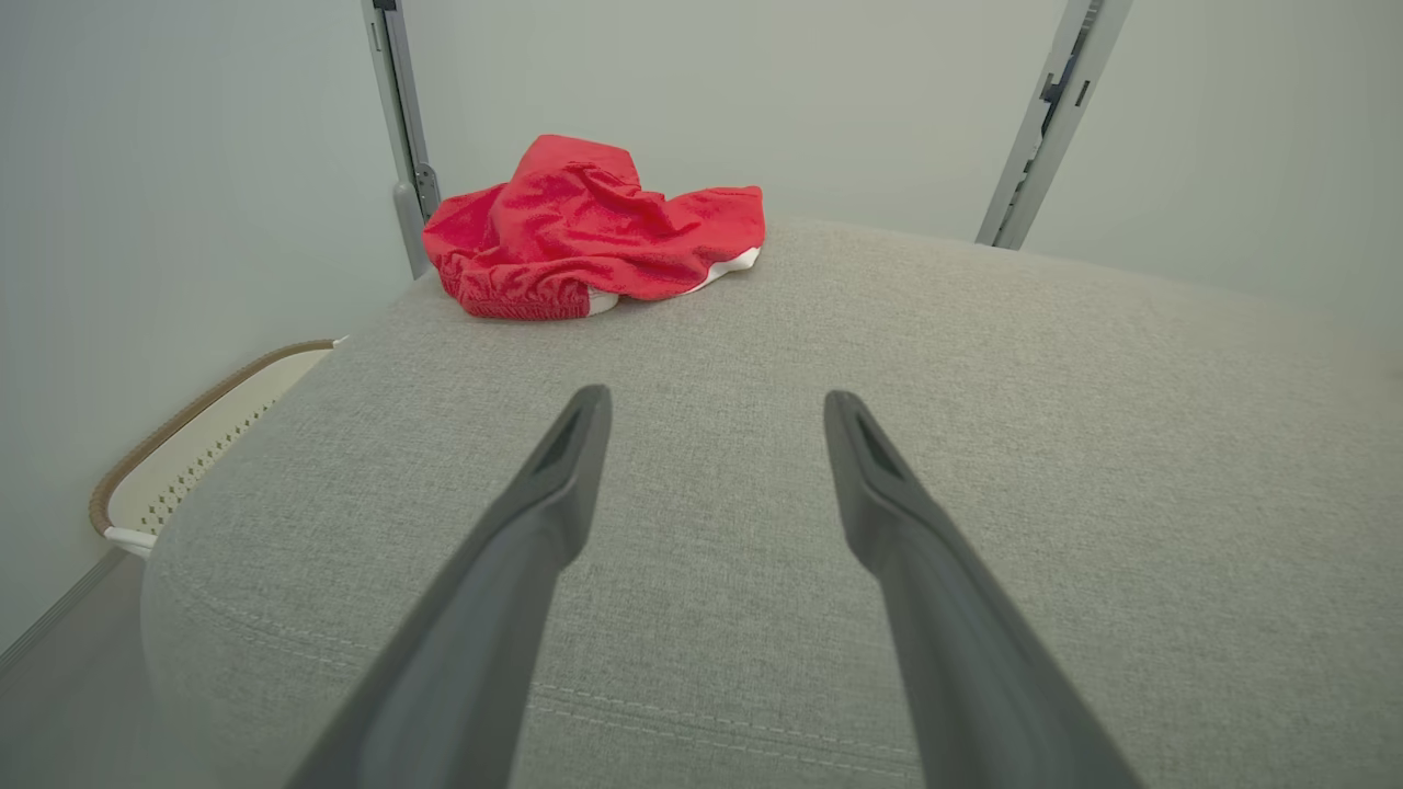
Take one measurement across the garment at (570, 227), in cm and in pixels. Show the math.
Physical size ~ 26.5 cm
Edge pixels: (425, 227), (764, 227)
Size in the image = 764 - 425 = 339 px
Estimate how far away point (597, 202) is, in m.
0.409
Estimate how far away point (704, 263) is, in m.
0.381
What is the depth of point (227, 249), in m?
0.547
